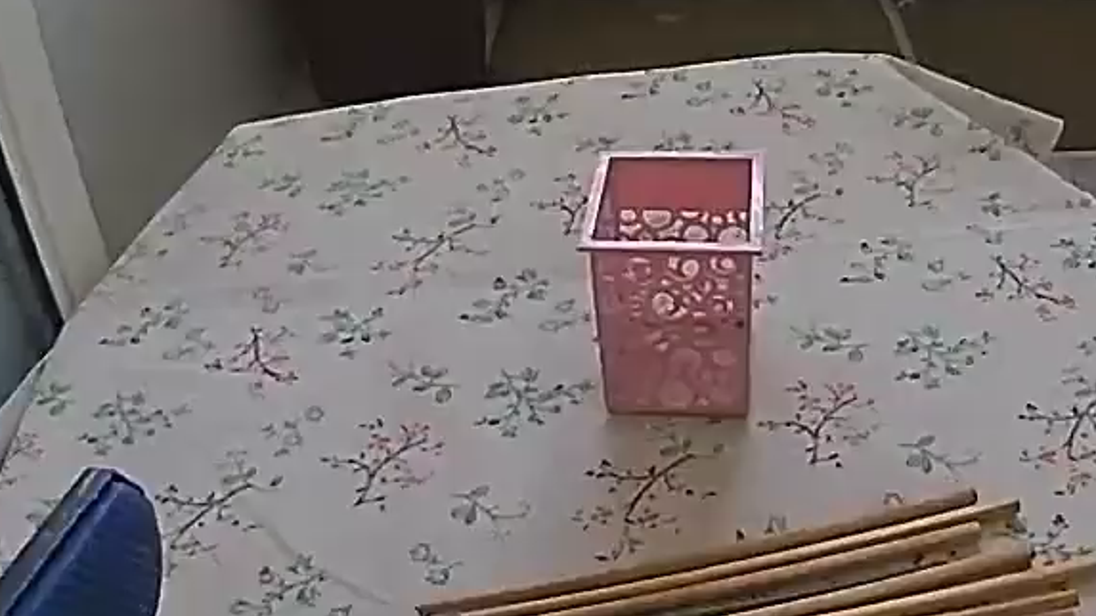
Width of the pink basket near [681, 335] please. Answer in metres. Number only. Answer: 0.068
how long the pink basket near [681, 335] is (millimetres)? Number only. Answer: 120
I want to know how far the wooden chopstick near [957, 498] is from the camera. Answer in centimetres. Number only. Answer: 47.9
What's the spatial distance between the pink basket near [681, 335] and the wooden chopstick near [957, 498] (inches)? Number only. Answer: 5.5
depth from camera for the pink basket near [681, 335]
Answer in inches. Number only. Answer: 20.2
